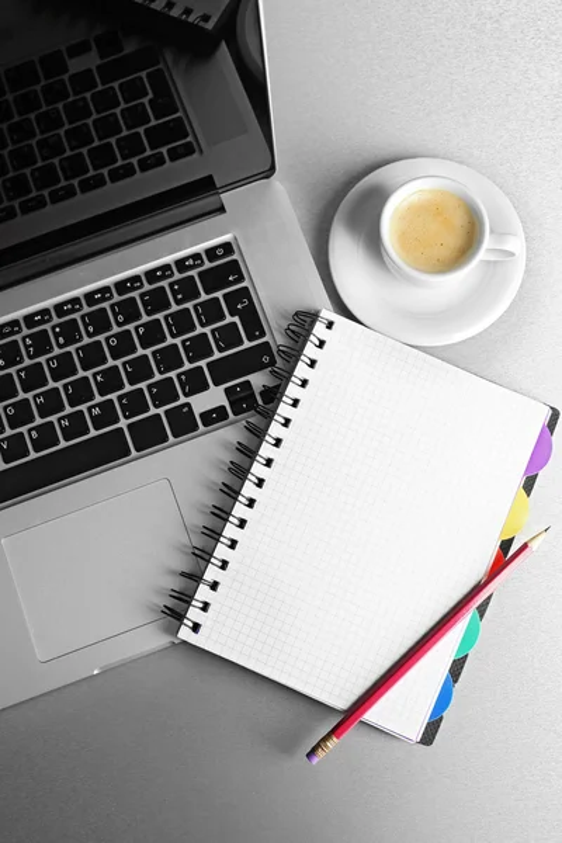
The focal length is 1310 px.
Input: The length of the black keyboard key near 240,364 is what?
Output: Roughly 4.0 centimeters.
Input: Could you tell me how long the red pencil is in the real world?
Output: Roughly 19.2 centimeters.
Input: How far is the spiral notebook near 361,517 from the white saucer near 403,295?
Output: Roughly 13.6 centimeters.
Input: How far off is the white saucer from whoever took this picture?
Output: Roughly 78.8 centimeters.
Input: Does the white ceramic cup near 481,243 measure less than 3 centimeters from side to side? Answer yes or no.
Output: No.
Input: Could you tell me the width of the spiral notebook?
Output: Roughly 15.9 centimeters.
